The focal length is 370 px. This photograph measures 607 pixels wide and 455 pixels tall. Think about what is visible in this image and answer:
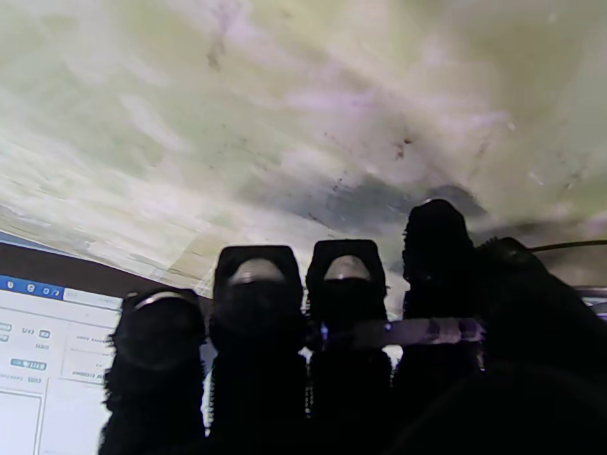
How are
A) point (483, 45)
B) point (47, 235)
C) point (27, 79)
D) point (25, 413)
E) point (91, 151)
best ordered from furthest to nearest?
1. point (25, 413)
2. point (47, 235)
3. point (91, 151)
4. point (27, 79)
5. point (483, 45)

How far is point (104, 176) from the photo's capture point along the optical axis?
17.4 cm

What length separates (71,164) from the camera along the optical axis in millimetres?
173

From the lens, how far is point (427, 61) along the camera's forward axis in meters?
0.075

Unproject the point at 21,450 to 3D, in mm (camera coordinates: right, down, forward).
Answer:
(-254, 202, 351)

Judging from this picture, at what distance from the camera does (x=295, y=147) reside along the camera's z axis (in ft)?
0.376

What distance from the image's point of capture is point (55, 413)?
0.368m

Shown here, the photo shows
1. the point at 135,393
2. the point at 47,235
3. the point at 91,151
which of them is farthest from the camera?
the point at 47,235

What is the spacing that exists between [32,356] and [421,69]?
1.446 feet

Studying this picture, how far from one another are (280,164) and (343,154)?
24 mm

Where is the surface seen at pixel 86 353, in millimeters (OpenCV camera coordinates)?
(-217, 127, 391)

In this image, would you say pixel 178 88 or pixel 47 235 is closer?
pixel 178 88

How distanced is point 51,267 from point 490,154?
445 mm

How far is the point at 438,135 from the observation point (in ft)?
0.303

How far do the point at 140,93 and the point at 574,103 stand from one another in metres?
0.111

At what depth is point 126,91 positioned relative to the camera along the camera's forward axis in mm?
113

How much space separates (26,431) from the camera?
357mm

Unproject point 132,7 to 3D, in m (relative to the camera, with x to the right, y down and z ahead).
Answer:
(-0.037, -0.049, 0.086)

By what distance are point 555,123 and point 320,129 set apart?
0.058 metres

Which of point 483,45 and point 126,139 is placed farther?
point 126,139

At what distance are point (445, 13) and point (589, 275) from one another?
91 mm

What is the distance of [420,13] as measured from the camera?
67 millimetres
